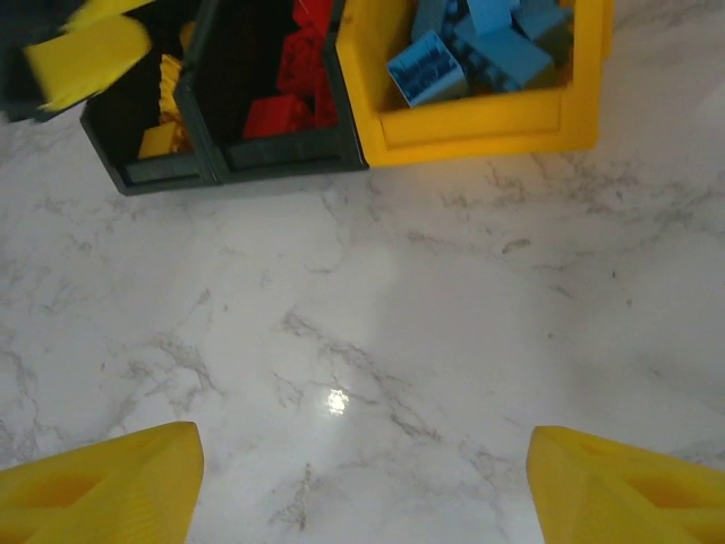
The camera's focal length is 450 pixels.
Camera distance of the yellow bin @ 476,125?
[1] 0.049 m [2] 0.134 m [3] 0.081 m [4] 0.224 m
4
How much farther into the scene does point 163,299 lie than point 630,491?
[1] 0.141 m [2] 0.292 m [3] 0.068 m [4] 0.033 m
2
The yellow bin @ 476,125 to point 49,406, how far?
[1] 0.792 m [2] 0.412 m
2
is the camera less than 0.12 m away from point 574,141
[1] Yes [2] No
2
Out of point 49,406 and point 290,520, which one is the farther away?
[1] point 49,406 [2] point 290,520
1
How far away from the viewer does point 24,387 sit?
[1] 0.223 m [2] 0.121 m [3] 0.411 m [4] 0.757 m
3
